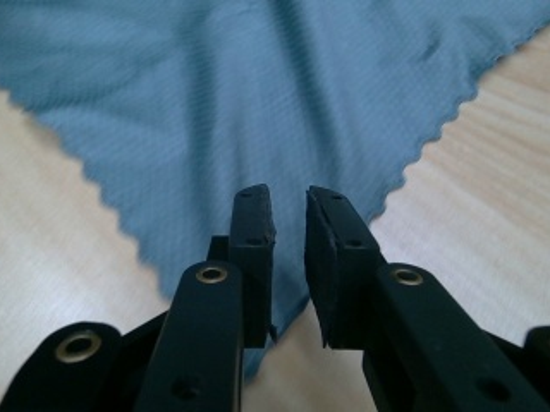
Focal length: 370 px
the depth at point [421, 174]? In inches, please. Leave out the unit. 5.5
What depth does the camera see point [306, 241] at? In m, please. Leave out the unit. 0.101
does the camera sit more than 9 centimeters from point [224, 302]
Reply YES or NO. NO.
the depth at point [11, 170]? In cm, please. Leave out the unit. 13.3
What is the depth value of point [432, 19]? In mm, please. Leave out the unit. 174
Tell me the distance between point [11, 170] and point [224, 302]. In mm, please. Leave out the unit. 117
